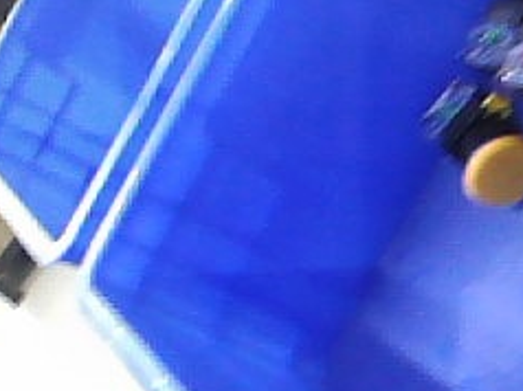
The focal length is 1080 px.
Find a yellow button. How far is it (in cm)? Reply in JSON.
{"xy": [504, 172], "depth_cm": 54.0}
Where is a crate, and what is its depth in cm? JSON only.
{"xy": [304, 286], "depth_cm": 61.2}
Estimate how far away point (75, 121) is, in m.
0.992
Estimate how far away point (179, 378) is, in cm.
46.2
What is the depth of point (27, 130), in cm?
97.9
